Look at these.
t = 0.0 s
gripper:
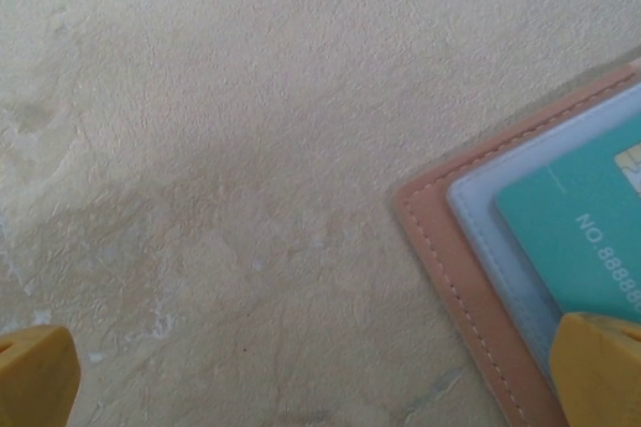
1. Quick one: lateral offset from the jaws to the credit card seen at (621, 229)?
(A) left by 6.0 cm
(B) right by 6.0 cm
(B) right by 6.0 cm
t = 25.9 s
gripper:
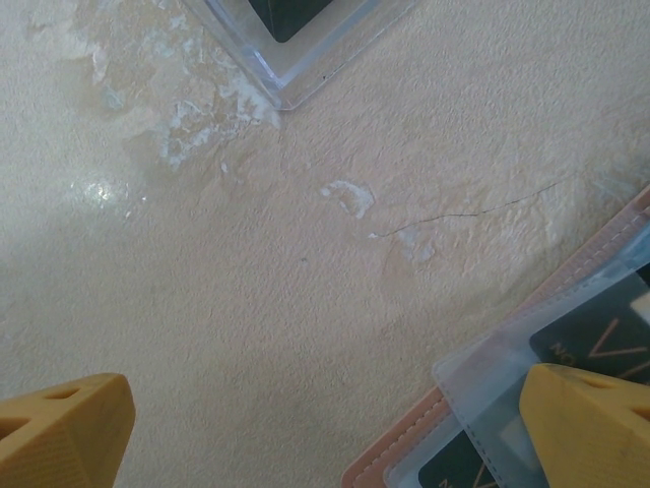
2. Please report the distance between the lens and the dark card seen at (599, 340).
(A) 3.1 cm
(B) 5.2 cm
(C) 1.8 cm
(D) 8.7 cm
(D) 8.7 cm
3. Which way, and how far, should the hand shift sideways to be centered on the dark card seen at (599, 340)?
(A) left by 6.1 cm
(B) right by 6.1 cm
(B) right by 6.1 cm
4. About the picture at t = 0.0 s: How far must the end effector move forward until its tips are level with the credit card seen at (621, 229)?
0.9 cm
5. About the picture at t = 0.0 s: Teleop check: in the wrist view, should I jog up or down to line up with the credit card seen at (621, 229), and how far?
Up by 2.0 cm
